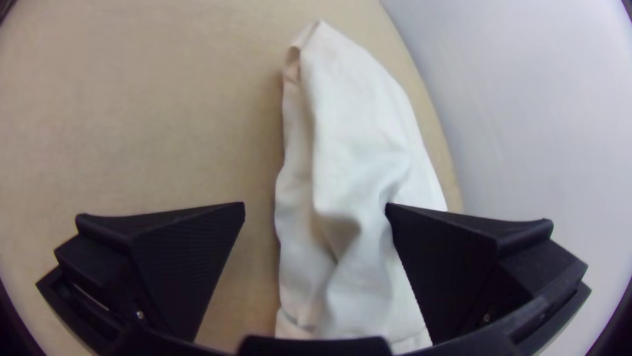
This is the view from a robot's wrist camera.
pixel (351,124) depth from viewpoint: 4.3 inches
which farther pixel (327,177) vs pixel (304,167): Pixel (304,167)
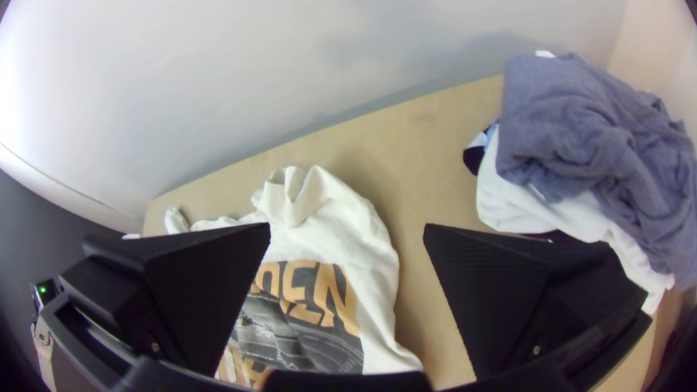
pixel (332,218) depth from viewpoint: 12.9 inches
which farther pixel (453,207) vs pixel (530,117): Pixel (453,207)
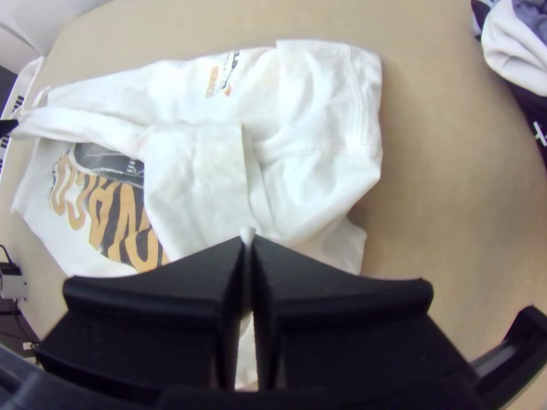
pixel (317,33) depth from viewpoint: 9.2 inches
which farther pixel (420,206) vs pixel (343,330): Pixel (420,206)
